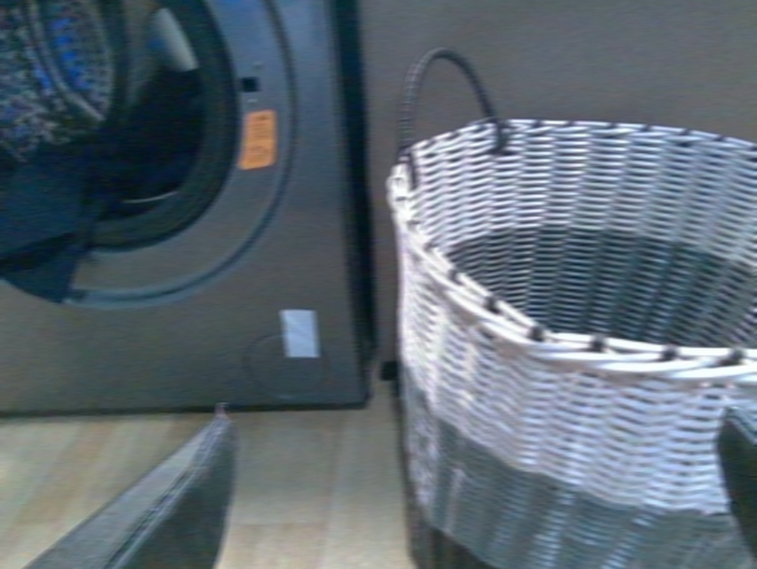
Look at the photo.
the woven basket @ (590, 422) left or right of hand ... Right
